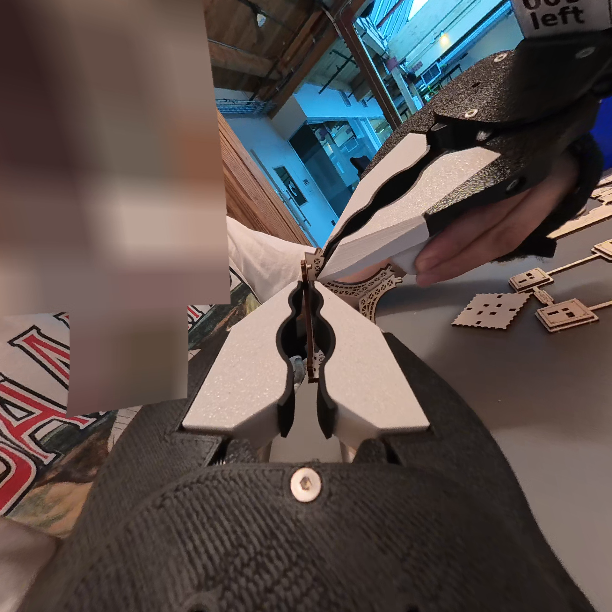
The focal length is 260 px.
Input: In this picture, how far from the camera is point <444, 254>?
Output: 14.9 centimetres
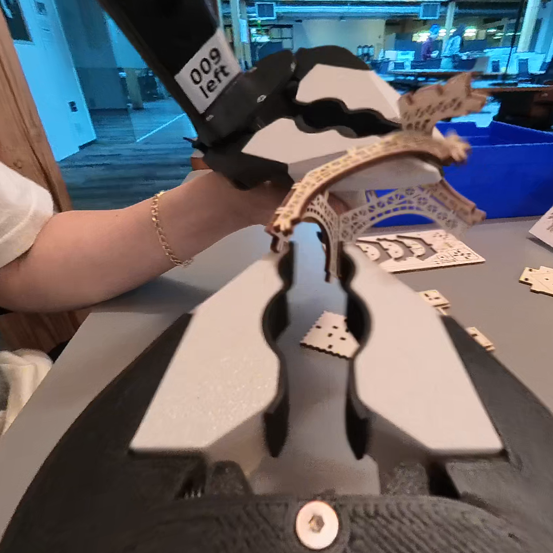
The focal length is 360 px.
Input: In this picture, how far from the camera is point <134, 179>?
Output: 363.7 centimetres
